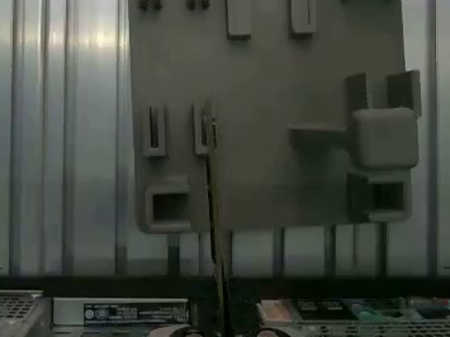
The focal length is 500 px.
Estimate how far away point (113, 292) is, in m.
0.361
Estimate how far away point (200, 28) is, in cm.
37.4
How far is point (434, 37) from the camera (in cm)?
38.8
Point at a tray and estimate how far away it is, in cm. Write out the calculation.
Location: (293, 77)
Edges: (132, 89), (417, 78)
Apparent span = sqrt((417 - 132)^2 + (89 - 78)^2) = 285 px
Physical span ≈ 20.0 cm
Depth = focal length * physical span / apparent span = 500 * 20.0 / 285 = 35.1 cm
